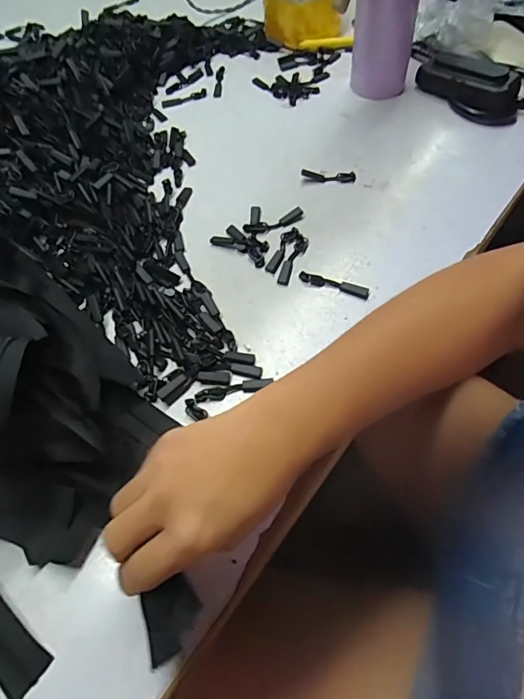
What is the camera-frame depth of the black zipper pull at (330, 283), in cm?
39.5
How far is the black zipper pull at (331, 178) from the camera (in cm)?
46.8
